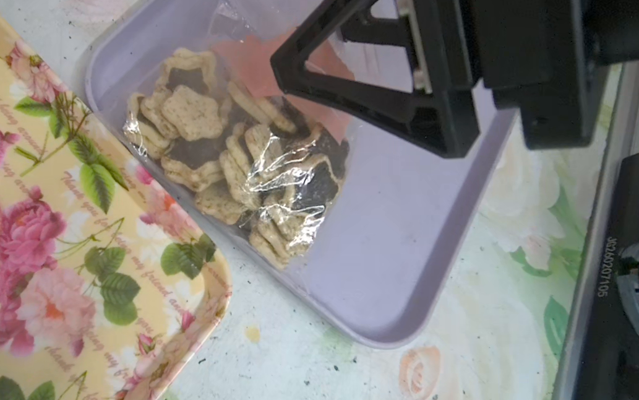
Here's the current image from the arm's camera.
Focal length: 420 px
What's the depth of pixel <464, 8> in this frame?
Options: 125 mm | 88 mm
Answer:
125 mm
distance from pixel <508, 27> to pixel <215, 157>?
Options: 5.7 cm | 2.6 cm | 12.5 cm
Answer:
12.5 cm
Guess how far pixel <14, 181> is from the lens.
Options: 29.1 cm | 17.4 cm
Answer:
17.4 cm
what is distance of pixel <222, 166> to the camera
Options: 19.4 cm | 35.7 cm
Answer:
19.4 cm
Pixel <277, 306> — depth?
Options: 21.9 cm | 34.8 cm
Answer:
21.9 cm
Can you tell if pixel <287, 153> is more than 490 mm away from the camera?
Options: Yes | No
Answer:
No
